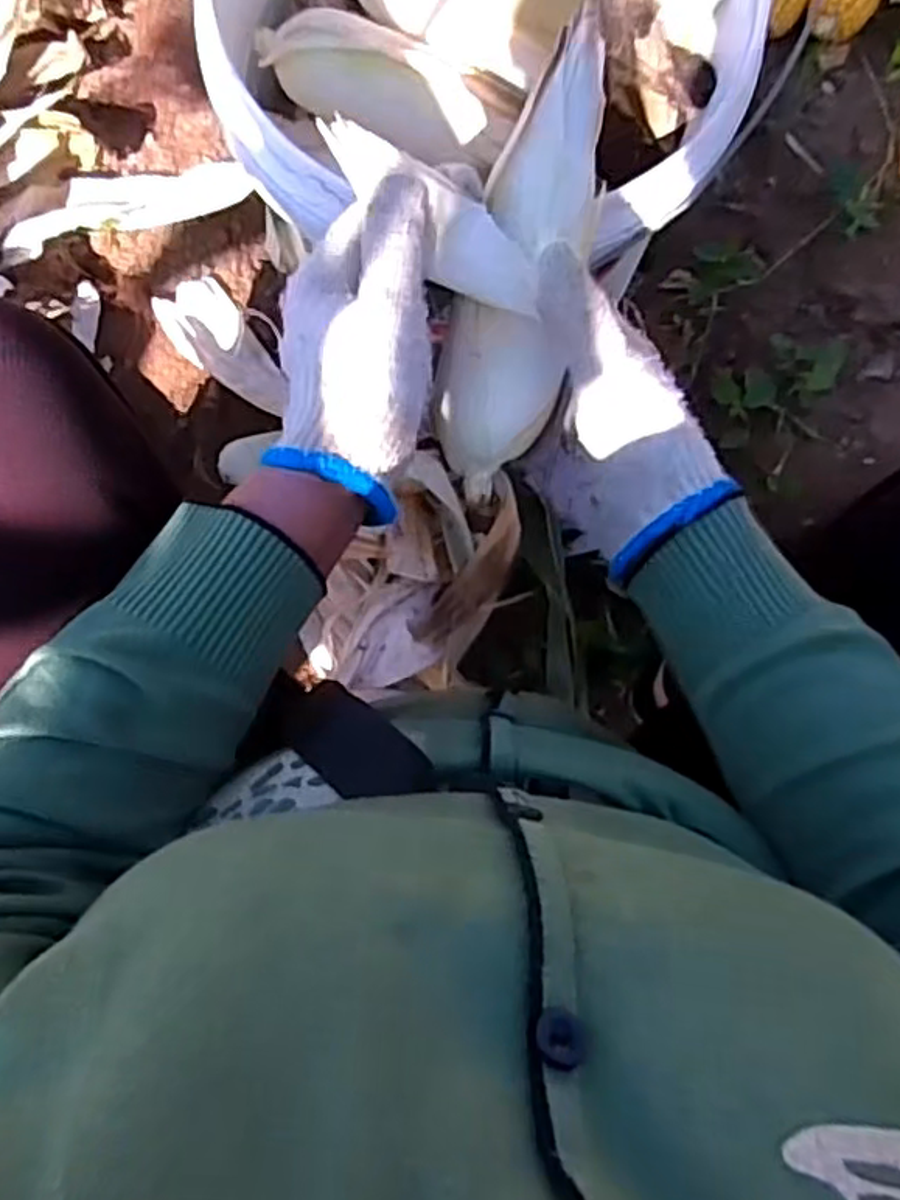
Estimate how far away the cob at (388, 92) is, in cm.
55.6
